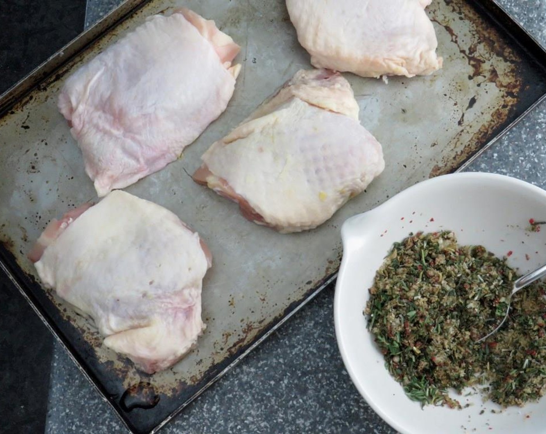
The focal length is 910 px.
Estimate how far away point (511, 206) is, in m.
0.620
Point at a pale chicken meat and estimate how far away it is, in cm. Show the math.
Location: (296, 154)
Endpoints: (224, 195), (357, 118)
Apparent span = √((357 - 224)² + (195 - 118)²) = 154 px
True span ≈ 11.0 cm
Depth = focal length × true span / apparent span = 910 × 11.0 / 154 = 65.0 cm
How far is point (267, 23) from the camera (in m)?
0.698
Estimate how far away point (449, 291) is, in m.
0.626
